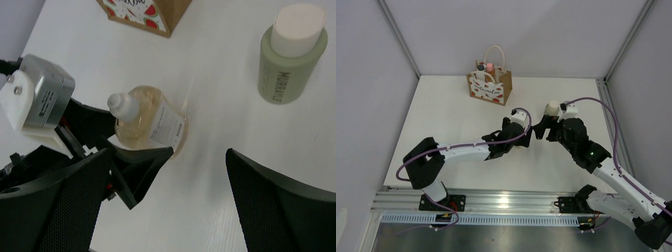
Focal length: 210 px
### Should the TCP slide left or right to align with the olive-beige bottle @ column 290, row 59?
Pretty sure it's right.

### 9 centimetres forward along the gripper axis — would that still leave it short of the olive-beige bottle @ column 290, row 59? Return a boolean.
True

